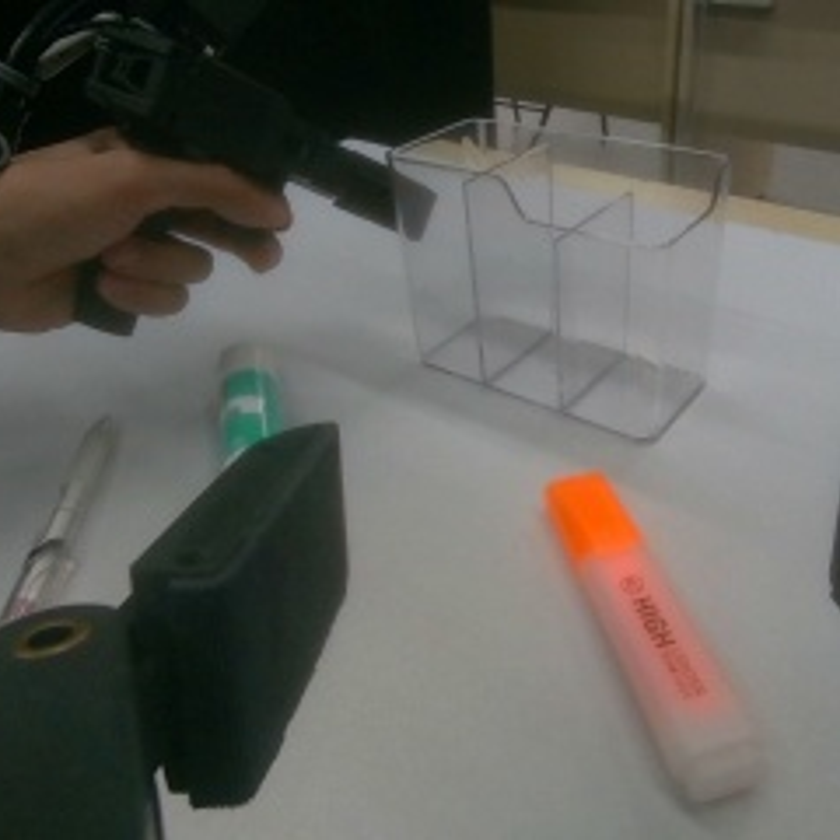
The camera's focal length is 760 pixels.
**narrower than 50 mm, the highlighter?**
yes

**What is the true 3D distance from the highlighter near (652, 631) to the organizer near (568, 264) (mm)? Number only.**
137

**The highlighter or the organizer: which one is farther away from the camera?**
organizer

